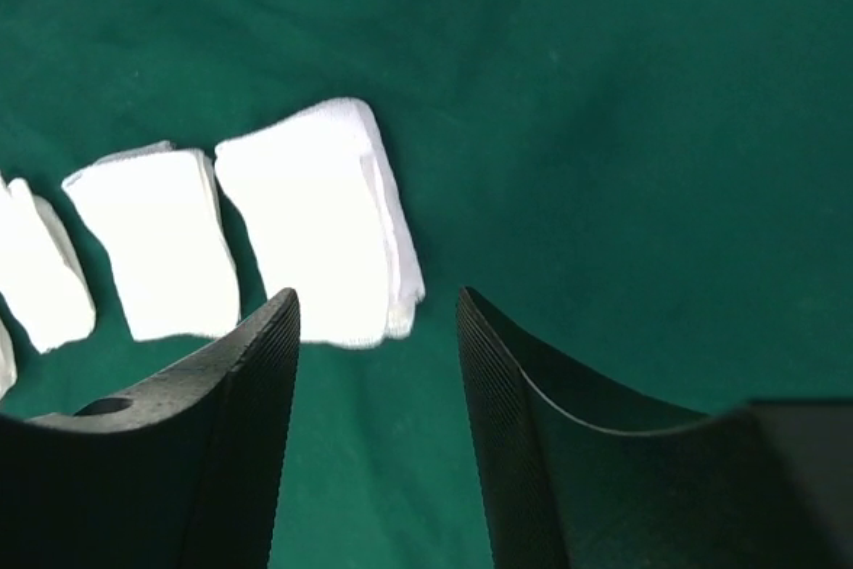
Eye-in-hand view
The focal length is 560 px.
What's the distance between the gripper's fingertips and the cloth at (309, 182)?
It's 4.7 centimetres.
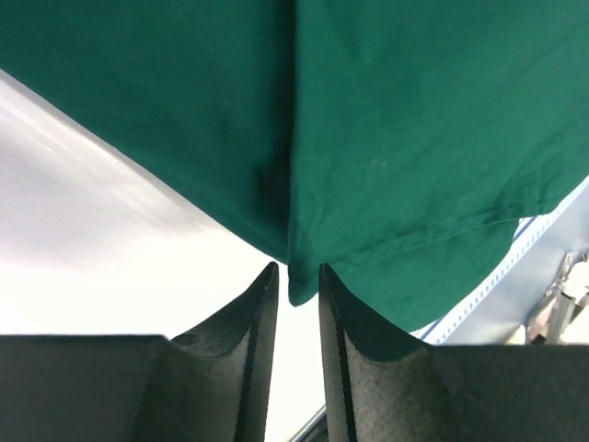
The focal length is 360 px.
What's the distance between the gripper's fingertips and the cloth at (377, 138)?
It's 7.4 centimetres.
